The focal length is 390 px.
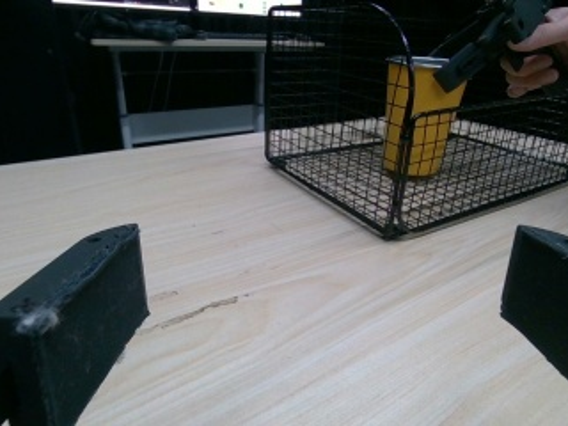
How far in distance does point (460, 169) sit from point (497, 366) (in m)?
0.309

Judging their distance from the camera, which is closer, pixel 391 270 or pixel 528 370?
pixel 528 370

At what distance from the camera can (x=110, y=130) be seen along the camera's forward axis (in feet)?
6.077

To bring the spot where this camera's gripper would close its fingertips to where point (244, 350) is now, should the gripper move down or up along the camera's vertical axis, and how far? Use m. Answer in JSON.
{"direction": "down", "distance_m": 0.064}

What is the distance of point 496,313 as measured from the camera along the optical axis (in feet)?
0.756

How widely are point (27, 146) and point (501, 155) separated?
5.774 ft

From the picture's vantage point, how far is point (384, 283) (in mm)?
256

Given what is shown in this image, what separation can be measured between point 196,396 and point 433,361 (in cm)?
11.9

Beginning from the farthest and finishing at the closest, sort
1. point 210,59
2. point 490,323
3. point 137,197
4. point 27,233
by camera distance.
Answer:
point 210,59, point 137,197, point 27,233, point 490,323

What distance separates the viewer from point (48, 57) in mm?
1496

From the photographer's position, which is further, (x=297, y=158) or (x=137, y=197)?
(x=297, y=158)

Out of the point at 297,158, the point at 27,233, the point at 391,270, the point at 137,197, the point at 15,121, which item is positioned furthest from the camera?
the point at 15,121

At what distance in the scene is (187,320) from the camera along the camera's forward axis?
220 millimetres

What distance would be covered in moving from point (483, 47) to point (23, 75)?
1.708 metres

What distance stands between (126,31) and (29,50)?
0.369m

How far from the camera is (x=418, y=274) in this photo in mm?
265

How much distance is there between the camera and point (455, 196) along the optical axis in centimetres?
38.0

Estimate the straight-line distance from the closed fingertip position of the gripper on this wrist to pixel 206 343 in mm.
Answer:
122

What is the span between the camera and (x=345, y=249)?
293 millimetres

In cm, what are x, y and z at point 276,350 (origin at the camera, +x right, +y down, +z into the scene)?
(-0.4, 7.2, 20.1)

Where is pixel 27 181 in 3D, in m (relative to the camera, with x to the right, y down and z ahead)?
(-0.254, -0.031, 0.383)

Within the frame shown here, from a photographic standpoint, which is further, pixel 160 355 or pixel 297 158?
pixel 297 158

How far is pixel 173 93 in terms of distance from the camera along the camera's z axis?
199.4 centimetres

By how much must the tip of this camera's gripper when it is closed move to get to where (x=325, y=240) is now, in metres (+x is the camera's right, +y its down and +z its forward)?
(0.022, 0.014, 0.190)

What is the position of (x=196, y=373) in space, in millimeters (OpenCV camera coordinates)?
(-42, 78, 186)

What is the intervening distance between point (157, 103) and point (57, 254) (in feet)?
6.105

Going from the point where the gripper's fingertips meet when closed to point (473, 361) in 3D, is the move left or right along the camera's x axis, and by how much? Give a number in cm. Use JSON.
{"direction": "right", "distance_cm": 8.6}
